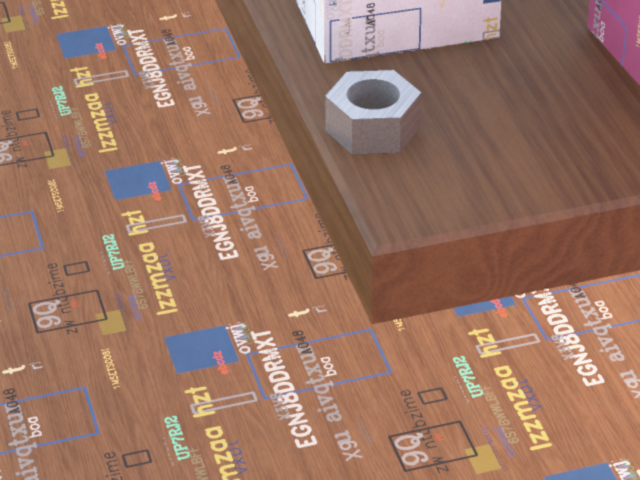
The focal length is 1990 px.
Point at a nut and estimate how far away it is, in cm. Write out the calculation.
Location: (373, 112)
Endpoints: (326, 114), (420, 110)
Span in pixels = sqrt((420 - 326)^2 + (114 - 110)^2) = 94 px
Real span ≈ 2.9 cm
Distance from the camera = focal length * real span / span in pixels = 1990 * 2.9 / 94 = 61.4 cm
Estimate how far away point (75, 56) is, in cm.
230.8
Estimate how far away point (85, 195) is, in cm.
210.0
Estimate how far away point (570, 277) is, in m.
0.605
